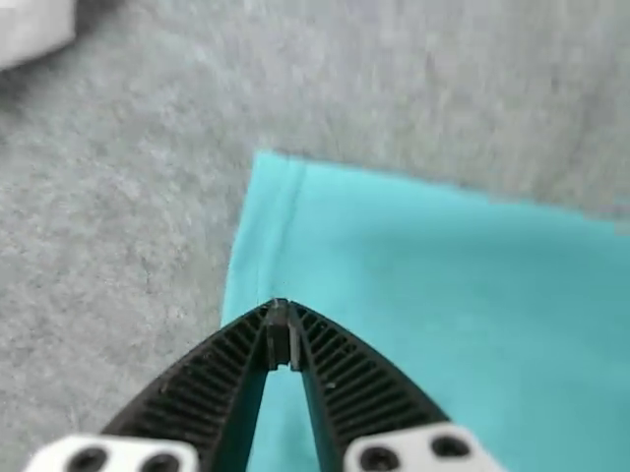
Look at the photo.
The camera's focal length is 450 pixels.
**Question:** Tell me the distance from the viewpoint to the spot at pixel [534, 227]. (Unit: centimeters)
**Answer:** 17.5 centimeters from the camera.

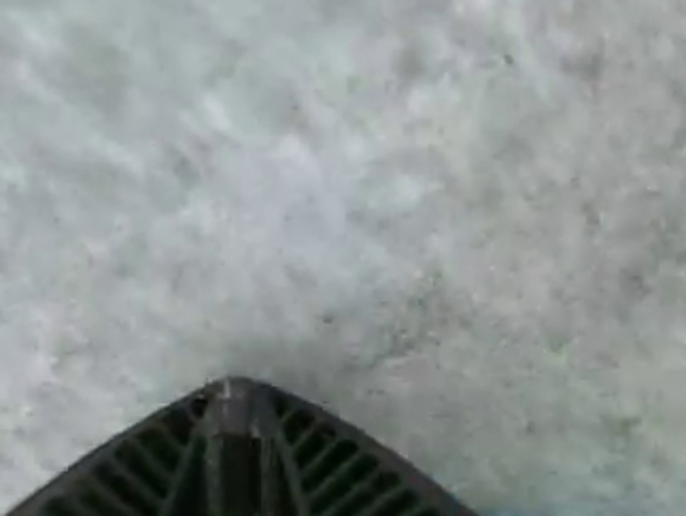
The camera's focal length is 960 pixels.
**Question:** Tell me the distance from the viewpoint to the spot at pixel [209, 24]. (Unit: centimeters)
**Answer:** 10.4 centimeters from the camera.

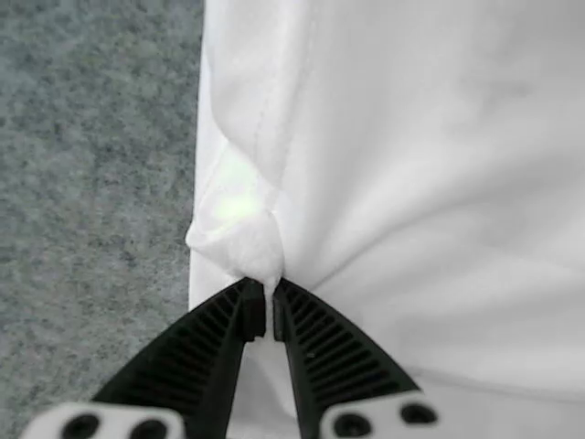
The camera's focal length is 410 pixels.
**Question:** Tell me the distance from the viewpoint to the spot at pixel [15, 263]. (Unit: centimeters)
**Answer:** 12.3 centimeters from the camera.

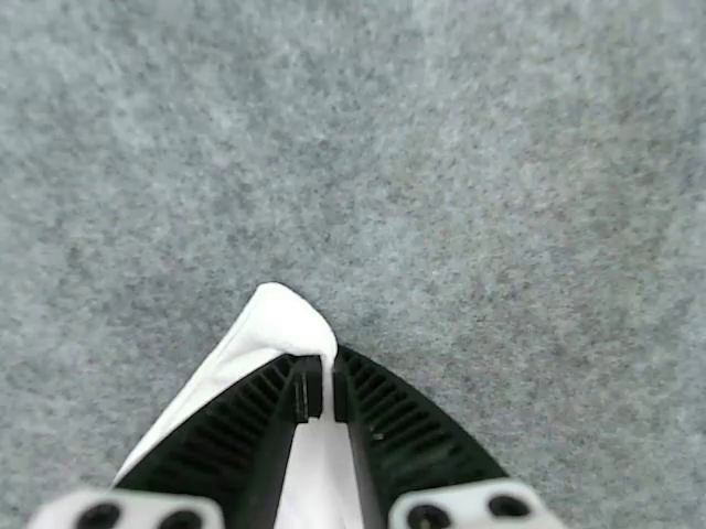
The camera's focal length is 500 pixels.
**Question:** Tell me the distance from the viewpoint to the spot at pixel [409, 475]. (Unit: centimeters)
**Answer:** 8.1 centimeters from the camera.

